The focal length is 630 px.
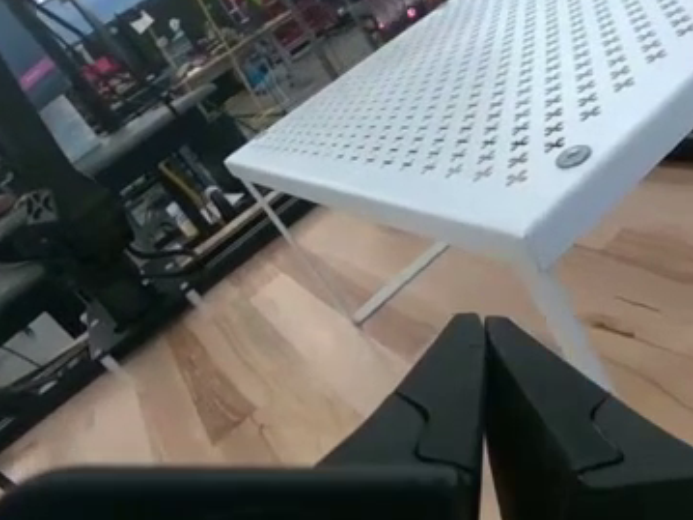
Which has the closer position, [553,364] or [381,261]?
[553,364]

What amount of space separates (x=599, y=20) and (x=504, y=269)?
216 millimetres

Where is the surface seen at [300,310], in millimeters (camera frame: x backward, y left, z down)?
(-567, 39, 44)

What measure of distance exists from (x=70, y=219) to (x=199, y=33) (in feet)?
13.779

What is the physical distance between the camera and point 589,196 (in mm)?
152

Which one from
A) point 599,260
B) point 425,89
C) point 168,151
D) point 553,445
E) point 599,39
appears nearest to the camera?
point 553,445

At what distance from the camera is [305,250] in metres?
0.682

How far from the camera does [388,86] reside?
35.1 cm

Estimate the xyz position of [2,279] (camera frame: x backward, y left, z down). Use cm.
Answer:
(-115.7, 58.4, 3.1)

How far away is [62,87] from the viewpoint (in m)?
1.039

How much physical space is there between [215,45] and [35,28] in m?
3.723

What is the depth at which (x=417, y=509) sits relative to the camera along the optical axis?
0.035 metres

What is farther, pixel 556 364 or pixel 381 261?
pixel 381 261

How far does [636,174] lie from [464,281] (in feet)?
0.976

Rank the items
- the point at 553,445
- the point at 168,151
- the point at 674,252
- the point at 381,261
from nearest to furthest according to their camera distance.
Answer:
the point at 553,445 < the point at 674,252 < the point at 381,261 < the point at 168,151

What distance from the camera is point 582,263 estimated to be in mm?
387

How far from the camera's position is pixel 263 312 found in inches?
24.04

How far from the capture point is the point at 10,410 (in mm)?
704

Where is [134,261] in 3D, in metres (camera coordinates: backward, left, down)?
(-0.744, 0.237, 0.001)

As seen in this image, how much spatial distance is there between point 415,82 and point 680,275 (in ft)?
0.587

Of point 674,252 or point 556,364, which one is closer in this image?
point 556,364

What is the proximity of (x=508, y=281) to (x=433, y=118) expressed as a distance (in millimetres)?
192

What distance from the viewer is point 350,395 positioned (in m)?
0.420
